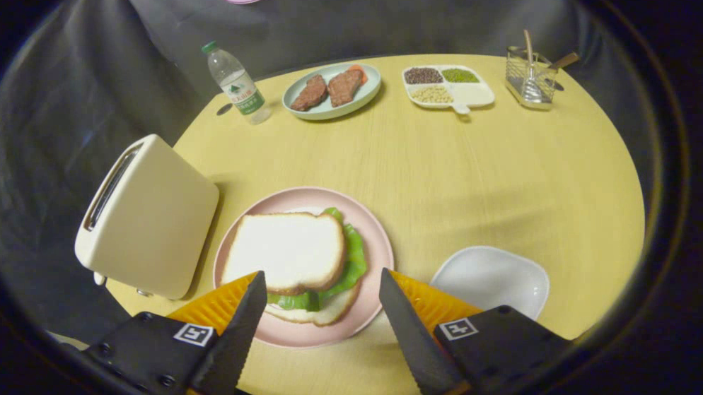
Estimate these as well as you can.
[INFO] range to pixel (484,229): 0.228 meters
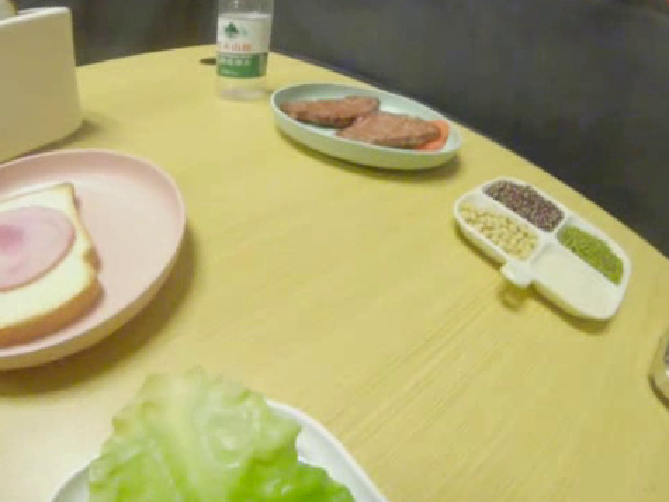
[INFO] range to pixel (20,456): 0.158 meters
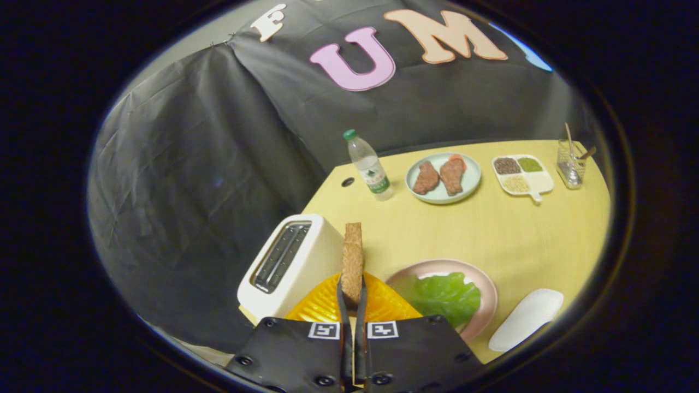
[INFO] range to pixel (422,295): 0.224 meters
